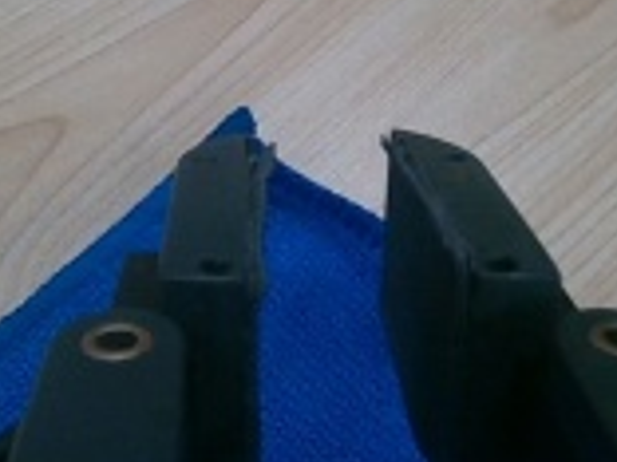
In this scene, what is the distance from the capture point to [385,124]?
0.186 metres

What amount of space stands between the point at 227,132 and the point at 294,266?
34mm

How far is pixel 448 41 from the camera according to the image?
0.653ft

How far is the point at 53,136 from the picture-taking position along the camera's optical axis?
16.8 cm

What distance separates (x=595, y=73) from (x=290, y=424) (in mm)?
115

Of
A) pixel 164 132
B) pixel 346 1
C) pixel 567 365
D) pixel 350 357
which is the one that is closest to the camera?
pixel 567 365

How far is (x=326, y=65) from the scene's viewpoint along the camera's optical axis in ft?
0.621

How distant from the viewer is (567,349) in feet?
0.240

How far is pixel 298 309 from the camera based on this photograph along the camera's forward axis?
0.507 feet

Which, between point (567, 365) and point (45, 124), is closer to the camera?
point (567, 365)

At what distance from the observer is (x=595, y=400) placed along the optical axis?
0.218 feet

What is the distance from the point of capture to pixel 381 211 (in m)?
0.177

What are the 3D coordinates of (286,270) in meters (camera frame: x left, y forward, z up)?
(0.004, 0.158, -0.007)

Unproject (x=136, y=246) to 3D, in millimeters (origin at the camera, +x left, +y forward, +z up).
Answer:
(32, 158, -3)

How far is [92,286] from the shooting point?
0.500ft

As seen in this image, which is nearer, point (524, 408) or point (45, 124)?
point (524, 408)

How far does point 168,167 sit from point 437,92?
0.063 metres

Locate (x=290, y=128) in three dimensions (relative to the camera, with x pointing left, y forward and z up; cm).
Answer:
(0.4, 18.0, 2.2)

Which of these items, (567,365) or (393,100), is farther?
(393,100)

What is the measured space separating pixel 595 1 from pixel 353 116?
0.075 meters

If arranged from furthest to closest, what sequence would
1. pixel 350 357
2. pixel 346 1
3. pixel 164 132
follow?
pixel 346 1 > pixel 164 132 > pixel 350 357

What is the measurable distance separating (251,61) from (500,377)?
0.120 metres
